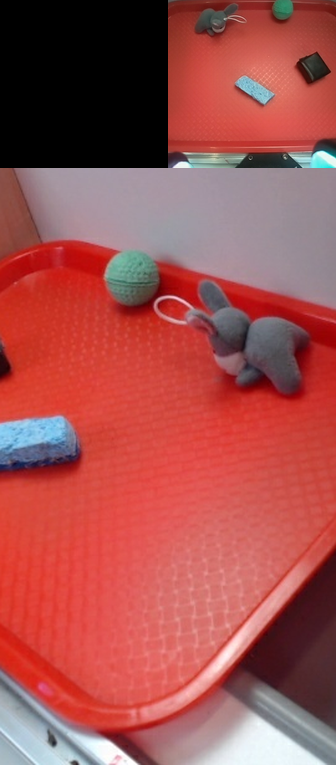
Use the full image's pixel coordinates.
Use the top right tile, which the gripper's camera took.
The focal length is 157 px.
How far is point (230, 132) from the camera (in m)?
0.290
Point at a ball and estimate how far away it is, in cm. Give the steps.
Pixel: (282, 7)
Endpoints: (272, 8), (292, 8)
Apparent size = 292 - 272 = 20 px
Real size ≈ 4.1 cm
Depth = focal length * real size / apparent size = 157 * 4.1 / 20 = 32.2 cm
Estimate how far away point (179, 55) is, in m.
0.308
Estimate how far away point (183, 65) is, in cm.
30.5
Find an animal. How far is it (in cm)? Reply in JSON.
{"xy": [216, 19], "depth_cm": 28.4}
